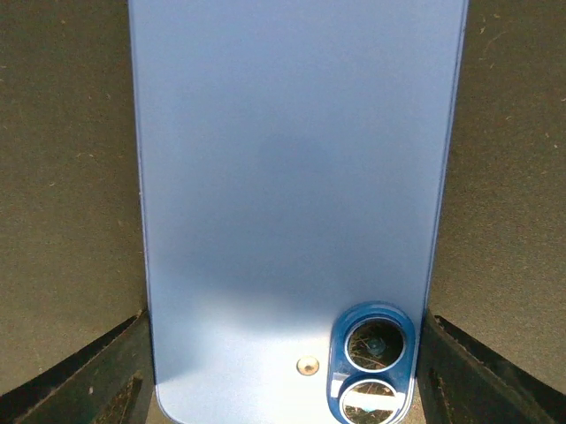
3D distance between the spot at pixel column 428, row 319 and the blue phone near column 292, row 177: 1.9in.
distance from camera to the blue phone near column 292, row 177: 3.1in.
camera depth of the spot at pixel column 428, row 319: 3.3in.
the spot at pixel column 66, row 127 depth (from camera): 3.3in.
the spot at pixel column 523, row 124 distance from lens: 3.3in.
